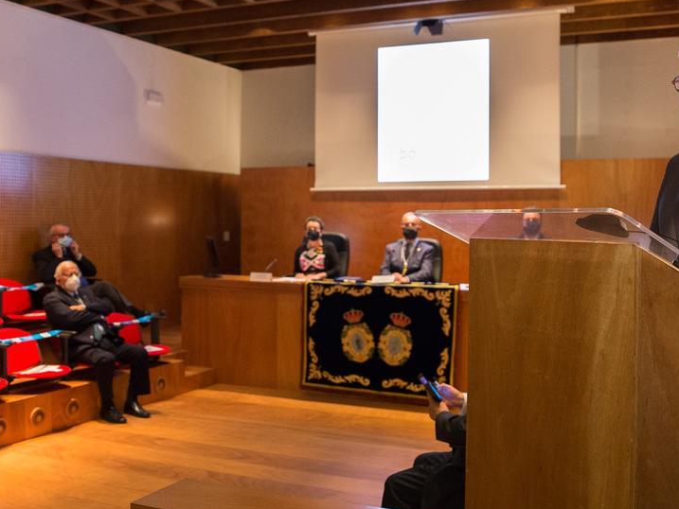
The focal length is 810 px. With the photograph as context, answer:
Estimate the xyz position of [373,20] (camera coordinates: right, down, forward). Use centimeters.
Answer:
(37, -255, 872)

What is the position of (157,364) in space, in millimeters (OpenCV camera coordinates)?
(-1435, 870, 6452)

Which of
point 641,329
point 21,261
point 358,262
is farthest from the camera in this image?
point 358,262

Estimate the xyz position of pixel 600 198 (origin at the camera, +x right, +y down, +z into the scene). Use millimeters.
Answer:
(2890, -623, 8836)

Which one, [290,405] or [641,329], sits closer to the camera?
[641,329]

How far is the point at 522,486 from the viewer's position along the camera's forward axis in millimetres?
1337

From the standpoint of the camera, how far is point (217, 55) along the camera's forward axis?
10.9 metres

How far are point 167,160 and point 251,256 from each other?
1647mm

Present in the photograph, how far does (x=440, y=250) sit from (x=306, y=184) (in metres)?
3.75

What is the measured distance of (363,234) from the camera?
9633 millimetres

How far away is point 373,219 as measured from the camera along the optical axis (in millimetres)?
9539

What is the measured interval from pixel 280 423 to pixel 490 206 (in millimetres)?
4025

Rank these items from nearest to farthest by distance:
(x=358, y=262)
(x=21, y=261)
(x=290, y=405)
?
(x=290, y=405) → (x=21, y=261) → (x=358, y=262)

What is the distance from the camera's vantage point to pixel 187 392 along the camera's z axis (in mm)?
6641

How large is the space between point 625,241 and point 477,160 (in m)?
7.55

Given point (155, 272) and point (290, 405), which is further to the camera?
point (155, 272)

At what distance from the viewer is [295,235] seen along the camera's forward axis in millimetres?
10338

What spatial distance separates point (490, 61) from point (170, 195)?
14.1ft

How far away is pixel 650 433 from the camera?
4.07 ft

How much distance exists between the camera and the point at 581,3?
25.1ft

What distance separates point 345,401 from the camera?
20.8 ft

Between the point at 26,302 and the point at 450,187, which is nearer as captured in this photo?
the point at 26,302

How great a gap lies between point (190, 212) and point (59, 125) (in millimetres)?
2416
